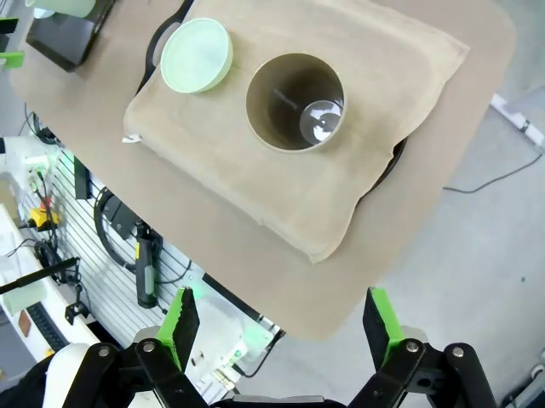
Looking at this photo, what's the depth of the mat near (375, 110) (inches)? Digits only. 14.4
Work out how far the surface at (333, 255) is from the camera's viewpoint. Use inches. Digits only. 16.6
the depth at the floor near (477, 255) (inches)? Digits only. 43.2
The surface at (174, 276) nearer to the lens than the surface at (267, 269)? True or false? False.
